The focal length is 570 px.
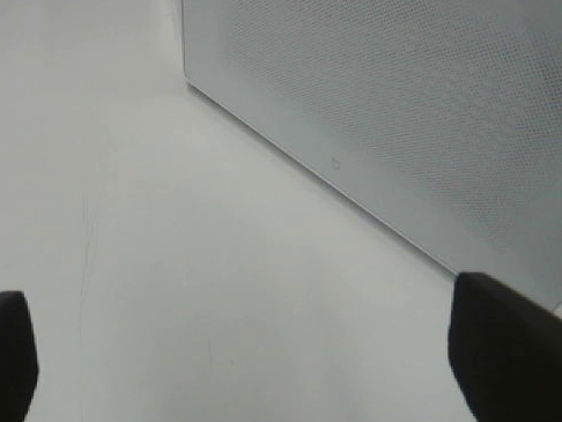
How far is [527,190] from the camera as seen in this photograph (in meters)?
0.334

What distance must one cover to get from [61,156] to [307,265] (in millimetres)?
223

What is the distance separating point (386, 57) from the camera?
1.139 ft

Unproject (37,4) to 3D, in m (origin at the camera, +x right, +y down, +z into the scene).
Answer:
(-0.261, -0.222, 0.593)

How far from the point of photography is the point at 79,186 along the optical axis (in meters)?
0.451

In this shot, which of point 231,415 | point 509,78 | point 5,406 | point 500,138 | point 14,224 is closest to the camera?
point 5,406

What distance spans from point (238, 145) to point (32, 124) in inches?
7.14

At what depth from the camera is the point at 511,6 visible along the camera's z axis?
278 mm

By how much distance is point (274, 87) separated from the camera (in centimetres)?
44.0

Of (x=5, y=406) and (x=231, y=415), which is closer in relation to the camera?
(x=5, y=406)

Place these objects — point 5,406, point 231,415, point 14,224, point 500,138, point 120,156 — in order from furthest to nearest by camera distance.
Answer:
1. point 120,156
2. point 14,224
3. point 231,415
4. point 500,138
5. point 5,406

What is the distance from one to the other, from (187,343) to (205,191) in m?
0.131

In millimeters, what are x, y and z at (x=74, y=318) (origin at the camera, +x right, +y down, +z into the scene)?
(-139, 73, 383)

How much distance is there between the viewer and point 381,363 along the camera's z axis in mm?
389

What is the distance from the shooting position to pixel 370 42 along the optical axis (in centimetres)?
34.9

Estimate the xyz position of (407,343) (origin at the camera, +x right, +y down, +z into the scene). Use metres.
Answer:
(0.085, 0.090, 0.399)

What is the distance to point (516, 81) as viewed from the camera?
299 mm

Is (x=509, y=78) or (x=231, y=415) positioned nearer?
(x=509, y=78)

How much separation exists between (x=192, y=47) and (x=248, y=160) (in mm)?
109

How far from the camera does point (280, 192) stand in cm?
46.7

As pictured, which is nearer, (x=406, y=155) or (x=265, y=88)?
(x=406, y=155)

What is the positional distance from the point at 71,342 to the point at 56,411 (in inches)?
1.71

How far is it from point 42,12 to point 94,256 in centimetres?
32.0
